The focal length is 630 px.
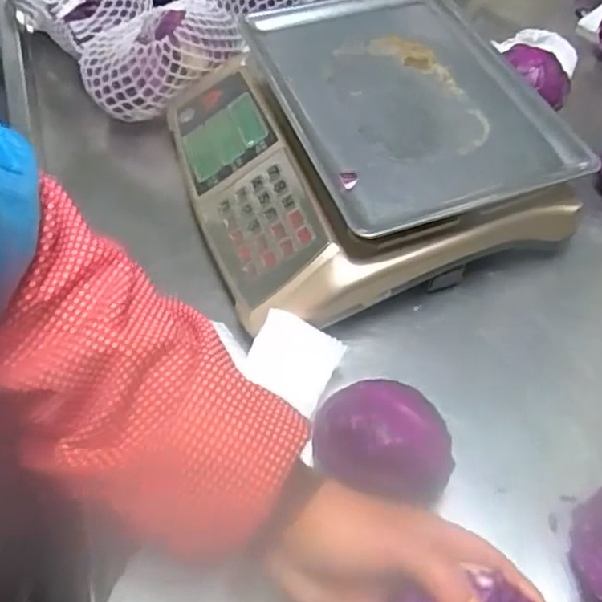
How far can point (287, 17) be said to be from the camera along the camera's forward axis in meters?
0.67

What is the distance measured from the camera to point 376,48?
64.1cm

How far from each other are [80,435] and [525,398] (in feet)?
1.21

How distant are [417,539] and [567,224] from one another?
364mm

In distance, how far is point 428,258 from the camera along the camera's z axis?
546mm

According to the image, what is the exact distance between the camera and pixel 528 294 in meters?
0.61

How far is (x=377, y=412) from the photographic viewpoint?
44.3 cm

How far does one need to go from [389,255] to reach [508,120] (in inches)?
7.44

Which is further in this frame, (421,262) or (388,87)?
(388,87)

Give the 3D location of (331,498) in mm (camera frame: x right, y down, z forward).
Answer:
(17, 105, 349)

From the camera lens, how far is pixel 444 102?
0.59 meters

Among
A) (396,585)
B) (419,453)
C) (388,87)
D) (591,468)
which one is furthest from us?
(388,87)

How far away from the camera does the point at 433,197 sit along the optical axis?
1.696 feet

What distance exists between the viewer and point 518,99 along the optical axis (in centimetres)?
59.1

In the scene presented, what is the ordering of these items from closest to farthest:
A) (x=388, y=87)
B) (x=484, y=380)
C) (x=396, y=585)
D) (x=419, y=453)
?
(x=396, y=585) → (x=419, y=453) → (x=484, y=380) → (x=388, y=87)

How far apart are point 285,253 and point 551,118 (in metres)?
0.29

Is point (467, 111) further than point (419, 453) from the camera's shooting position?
Yes

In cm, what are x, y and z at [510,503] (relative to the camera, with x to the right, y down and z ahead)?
(16.3, 15.7, 49.2)

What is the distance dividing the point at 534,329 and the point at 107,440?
1.335 ft

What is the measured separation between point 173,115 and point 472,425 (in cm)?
45.3

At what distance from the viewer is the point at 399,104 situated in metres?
0.60

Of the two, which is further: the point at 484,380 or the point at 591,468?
the point at 484,380

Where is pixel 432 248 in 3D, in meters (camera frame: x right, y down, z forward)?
(0.115, -0.046, 0.542)
